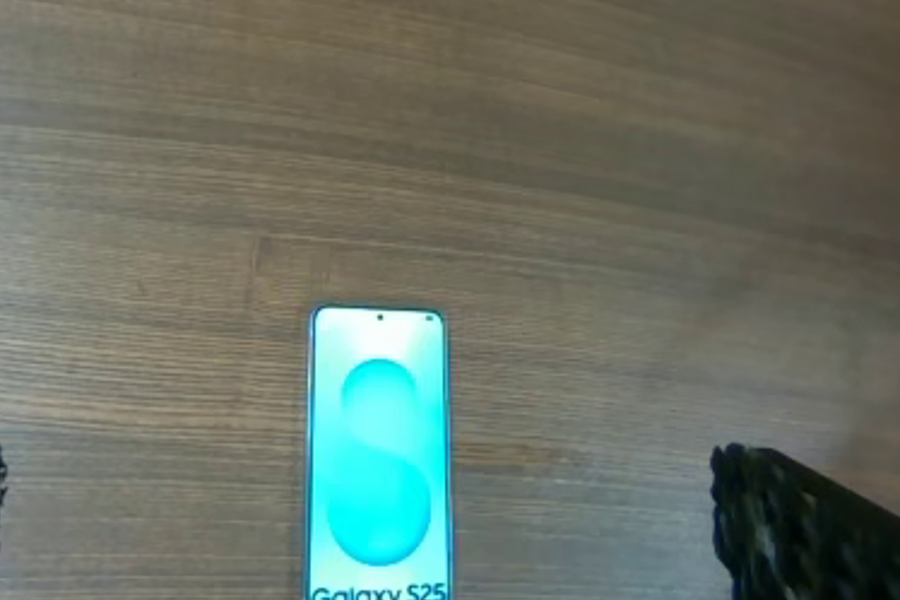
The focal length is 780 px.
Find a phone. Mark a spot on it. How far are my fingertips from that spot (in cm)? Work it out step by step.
Where the fingertips would meet: pixel (362, 483), depth ≈ 9.5 cm
Phone: pixel (381, 461), depth ≈ 37.3 cm
Ahead = object depth - fingertip depth = 37.3 - 9.5 = 27.8 cm
Right of the fingertips ≈ 0.6 cm
Down from the fingertips ≈ 8.8 cm
Total distance = sqrt(ahead^2 + right^2 + down^2) = sqrt(27.8^2 + 0.6^2 + 8.8^2) = 29.2 cm
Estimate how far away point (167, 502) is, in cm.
34.7
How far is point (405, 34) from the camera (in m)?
0.450
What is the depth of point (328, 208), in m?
0.408
